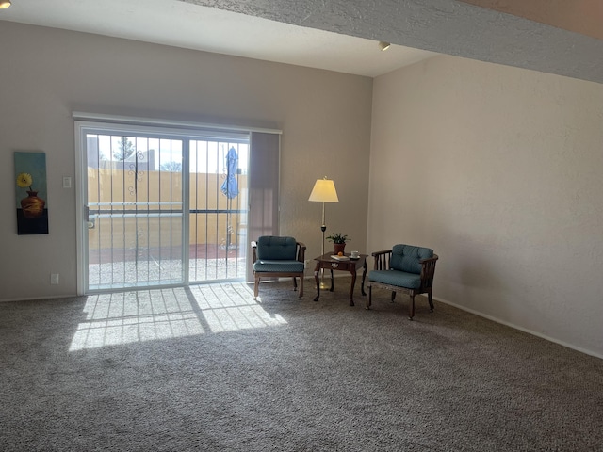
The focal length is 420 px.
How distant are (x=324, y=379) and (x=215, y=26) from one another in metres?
3.70

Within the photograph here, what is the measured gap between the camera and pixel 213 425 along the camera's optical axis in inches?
96.0

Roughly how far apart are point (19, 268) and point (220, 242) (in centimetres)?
233

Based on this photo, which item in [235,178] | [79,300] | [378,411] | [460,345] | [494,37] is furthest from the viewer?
[235,178]

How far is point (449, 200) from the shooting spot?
5.09 m

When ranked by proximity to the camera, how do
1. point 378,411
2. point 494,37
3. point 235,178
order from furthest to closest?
point 235,178, point 378,411, point 494,37

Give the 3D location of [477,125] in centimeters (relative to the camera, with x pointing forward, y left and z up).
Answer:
(470, -197, 112)

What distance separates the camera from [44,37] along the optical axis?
4594 millimetres

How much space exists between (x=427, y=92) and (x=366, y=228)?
7.33ft

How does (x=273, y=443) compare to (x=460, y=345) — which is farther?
(x=460, y=345)

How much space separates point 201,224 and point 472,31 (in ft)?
14.0

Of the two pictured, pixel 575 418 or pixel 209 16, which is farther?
pixel 209 16

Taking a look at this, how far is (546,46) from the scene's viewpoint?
2.19m

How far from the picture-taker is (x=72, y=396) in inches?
106

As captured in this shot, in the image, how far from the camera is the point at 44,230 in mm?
4770

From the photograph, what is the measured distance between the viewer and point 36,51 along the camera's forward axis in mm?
4570

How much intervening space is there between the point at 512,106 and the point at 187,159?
12.5ft

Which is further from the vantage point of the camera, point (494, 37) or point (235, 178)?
point (235, 178)

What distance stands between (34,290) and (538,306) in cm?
543

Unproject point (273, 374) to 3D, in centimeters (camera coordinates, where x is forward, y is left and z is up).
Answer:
(310, 21, -109)

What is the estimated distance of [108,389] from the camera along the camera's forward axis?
2.81 m

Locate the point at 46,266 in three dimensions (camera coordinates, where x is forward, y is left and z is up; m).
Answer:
(4.84, 2.93, -0.46)

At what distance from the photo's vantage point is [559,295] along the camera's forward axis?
12.9ft
